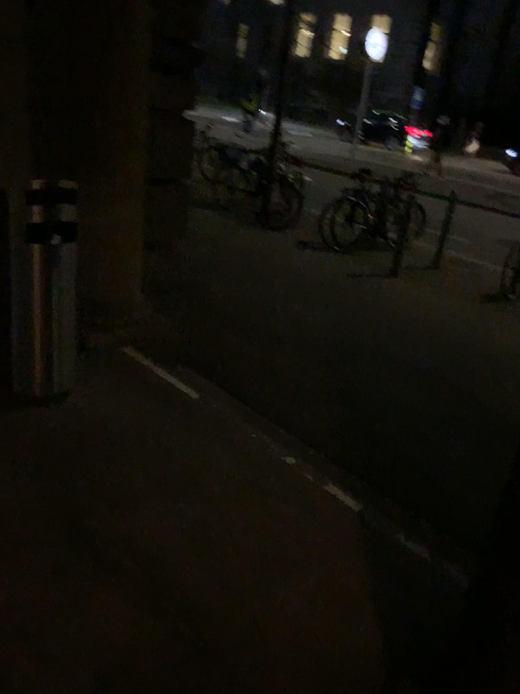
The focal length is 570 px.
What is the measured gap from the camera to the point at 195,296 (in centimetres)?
499

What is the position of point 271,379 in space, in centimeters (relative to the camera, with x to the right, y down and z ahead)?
(7, 22, 378)

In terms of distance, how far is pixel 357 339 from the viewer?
4.68m

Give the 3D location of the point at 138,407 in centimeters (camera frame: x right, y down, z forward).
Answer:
(-61, 30, 289)

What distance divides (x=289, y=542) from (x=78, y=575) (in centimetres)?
75

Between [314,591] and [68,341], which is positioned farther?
[68,341]

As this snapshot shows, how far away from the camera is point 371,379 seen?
13.1ft

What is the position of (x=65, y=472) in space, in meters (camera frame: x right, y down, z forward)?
(-0.79, 0.51, 2.32)

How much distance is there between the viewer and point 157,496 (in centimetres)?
227

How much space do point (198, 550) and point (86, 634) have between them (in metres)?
0.47

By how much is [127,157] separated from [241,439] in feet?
5.39

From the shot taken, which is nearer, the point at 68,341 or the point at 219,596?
the point at 219,596

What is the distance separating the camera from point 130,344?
3.53 metres

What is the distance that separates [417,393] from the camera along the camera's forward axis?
3.90 metres

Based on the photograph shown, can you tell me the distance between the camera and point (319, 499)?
7.88ft

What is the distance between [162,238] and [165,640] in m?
3.67

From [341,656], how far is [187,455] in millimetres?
1097

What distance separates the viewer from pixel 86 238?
3368 mm

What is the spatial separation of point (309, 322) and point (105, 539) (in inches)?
122

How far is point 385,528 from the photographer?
2281 millimetres
